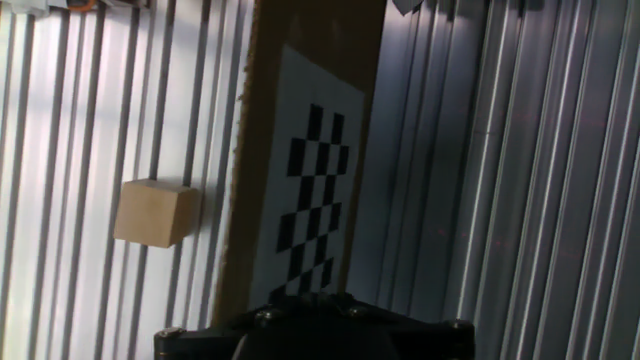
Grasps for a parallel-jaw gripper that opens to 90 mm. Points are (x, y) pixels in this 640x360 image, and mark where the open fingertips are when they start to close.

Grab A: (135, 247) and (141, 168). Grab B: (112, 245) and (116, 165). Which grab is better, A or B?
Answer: A

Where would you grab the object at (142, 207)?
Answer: [[133, 178], [183, 242]]

